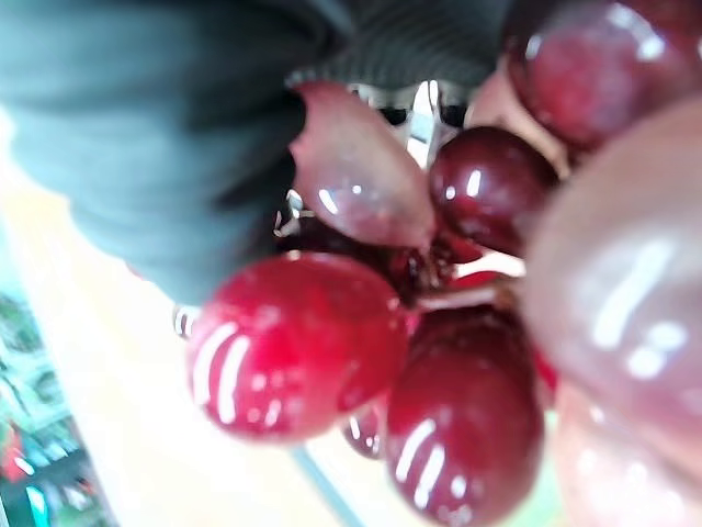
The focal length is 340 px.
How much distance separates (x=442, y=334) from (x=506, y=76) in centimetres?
5.3

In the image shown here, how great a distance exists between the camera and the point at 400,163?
7.7cm

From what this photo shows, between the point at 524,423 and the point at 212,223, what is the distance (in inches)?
2.82

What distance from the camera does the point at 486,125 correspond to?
0.071 m

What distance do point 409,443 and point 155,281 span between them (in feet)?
0.210

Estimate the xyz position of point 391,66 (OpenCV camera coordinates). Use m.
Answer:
(0.014, -0.053, 0.087)

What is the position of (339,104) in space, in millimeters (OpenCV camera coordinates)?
(1, -38, 75)

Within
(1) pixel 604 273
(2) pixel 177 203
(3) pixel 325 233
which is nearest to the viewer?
(1) pixel 604 273

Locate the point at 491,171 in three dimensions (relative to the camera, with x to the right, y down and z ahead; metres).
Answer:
(0.030, -0.021, 0.066)

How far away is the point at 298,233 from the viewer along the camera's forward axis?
0.090 meters

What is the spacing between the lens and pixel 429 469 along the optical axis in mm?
66

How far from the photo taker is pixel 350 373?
67 millimetres

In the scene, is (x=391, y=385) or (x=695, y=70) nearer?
(x=695, y=70)

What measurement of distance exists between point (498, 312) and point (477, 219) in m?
0.025

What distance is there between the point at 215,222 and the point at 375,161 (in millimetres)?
36

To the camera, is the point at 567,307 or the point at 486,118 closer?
the point at 567,307

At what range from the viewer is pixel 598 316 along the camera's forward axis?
0.039 metres

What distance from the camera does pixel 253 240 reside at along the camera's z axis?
0.073 metres

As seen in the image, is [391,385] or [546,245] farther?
[391,385]

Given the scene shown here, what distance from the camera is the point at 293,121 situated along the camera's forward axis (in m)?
0.063

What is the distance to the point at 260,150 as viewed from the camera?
0.060 m

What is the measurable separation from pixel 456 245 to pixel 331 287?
3.5cm

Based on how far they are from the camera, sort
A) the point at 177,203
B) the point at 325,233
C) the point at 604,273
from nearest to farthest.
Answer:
the point at 604,273, the point at 177,203, the point at 325,233
